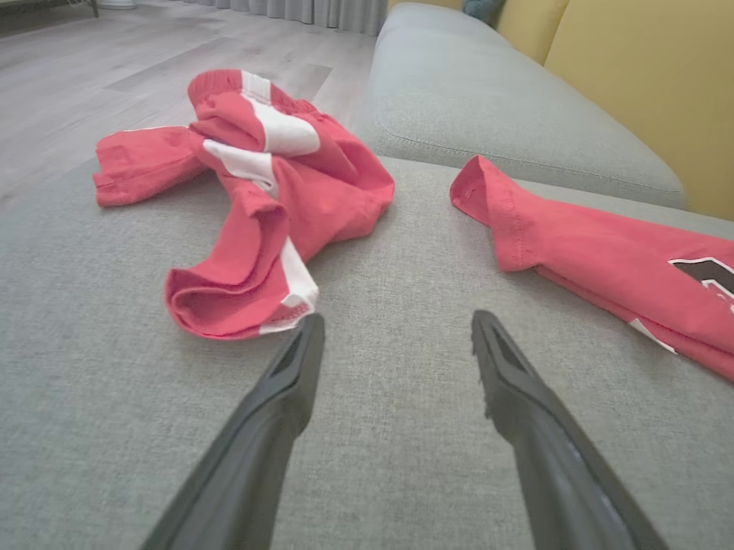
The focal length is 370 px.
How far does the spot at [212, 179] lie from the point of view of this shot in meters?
Somewhere near 0.29 m.
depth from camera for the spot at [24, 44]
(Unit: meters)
The camera is 1.76 m from the spot at [24, 44].
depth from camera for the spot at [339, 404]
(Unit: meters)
I'd say 0.16 m.
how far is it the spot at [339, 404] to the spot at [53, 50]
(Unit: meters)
roughly 2.36 m
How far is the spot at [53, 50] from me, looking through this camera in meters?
Estimated at 1.73 m.
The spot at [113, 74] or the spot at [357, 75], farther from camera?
The spot at [357, 75] is deeper.
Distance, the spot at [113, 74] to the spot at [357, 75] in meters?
Just about 1.17 m.
